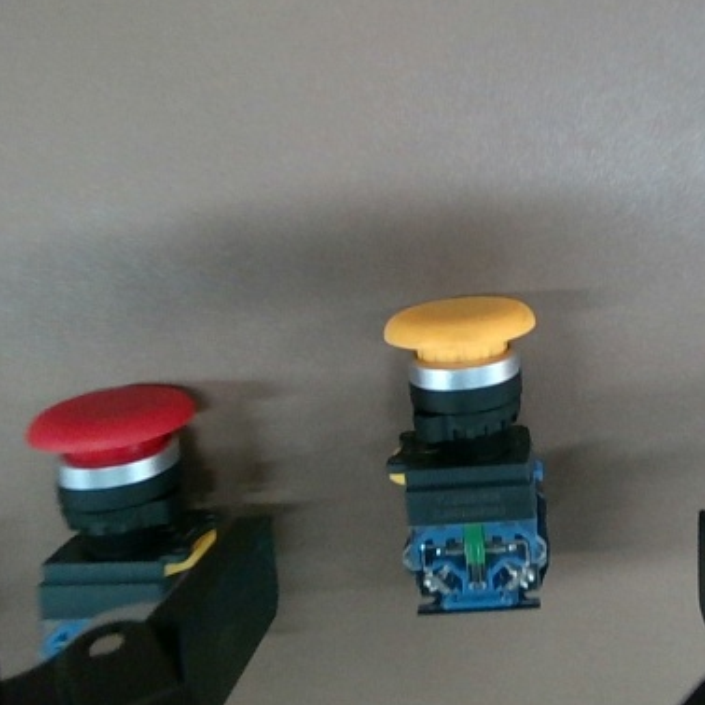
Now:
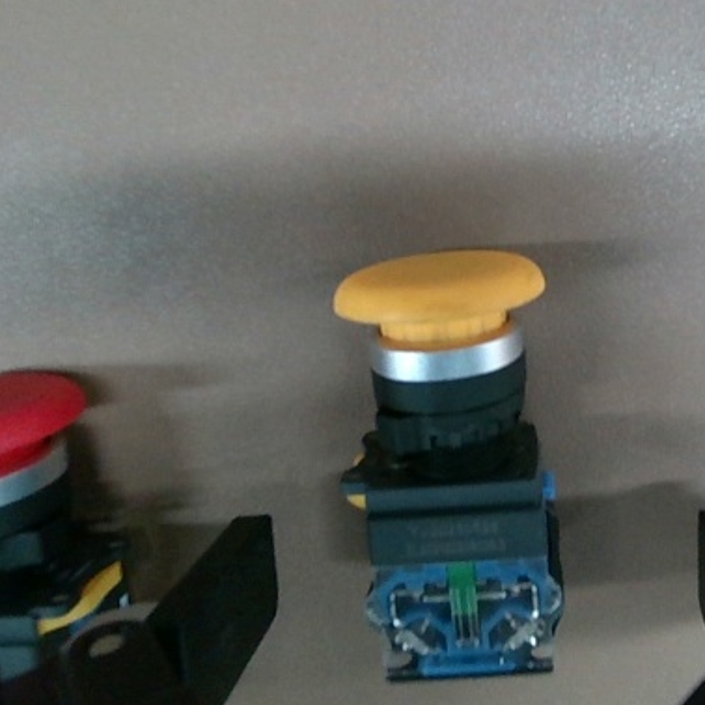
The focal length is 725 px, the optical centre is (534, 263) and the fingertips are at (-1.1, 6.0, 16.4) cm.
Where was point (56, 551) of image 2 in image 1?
[175, 517]
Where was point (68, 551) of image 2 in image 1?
[181, 518]
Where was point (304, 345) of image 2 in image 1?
[358, 365]
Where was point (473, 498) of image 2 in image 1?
[482, 477]
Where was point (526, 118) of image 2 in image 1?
[528, 181]
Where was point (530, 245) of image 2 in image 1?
[526, 291]
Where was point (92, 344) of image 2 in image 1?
[195, 364]
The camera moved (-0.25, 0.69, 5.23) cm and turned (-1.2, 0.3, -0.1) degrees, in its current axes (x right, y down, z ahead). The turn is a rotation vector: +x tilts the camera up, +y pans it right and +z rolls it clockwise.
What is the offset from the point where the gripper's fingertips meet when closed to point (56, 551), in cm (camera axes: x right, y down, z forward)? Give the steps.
Match in image 1: (175, 517)
Lens distortion: small
With the camera's turn undone = (175, 517) rotated by (1.2, -0.3, 0.1) degrees = (172, 500)
Disparity in x = 172 − 56 = 116 px
Pixels from centre = 172 − 534 = -362 px
Depth = (focal length × move right − pixels from centre × move ahead) / disparity = (725 × (-0.25) − (-362) × 5.23) / 116 = (-181.25 − (-1893.26)) / 116 = 1712.01 / 116 = 14.8 cm
Right of the camera = (x − centre x) × depth / focal length = (56 − 534) × 14.8 / 725 = -9.8 cm
Down from the camera = (y − centre y) × depth / focal length = (551 − 263) × 14.8 / 725 = 5.9 cm
Offset = (right, down, depth) − fingertips = (-9.8, 5.9, 14.8) − (-1.1, 6.0, 16.4) = (-8.7, -0.1, -1.6) cm
Between the fingers? no
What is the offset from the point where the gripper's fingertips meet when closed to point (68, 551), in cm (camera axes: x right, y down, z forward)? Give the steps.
Match in image 1: (181, 518)
Lens distortion: small
With the camera's turn undone = (181, 518) rotated by (1.2, -0.3, 0.1) degrees = (178, 501)
Disparity in x = 178 − 68 = 110 px
Pixels from centre = 178 − 534 = -356 px
Depth = (focal length × move right − pixels from centre × move ahead) / disparity = (725 × (-0.25) − (-356) × 5.23) / 110 = (-181.25 − (-1861.88)) / 110 = 1680.63 / 110 = 15.3 cm
Right of the camera ≈ -10.0 cm
Down from the camera ≈ 6.2 cm
Offset = (right, down, depth) − fingertips = (-10.0, 6.2, 15.3) − (-1.1, 6.0, 16.4) = (-8.9, 0.2, -1.1) cm
Between the fingers? no
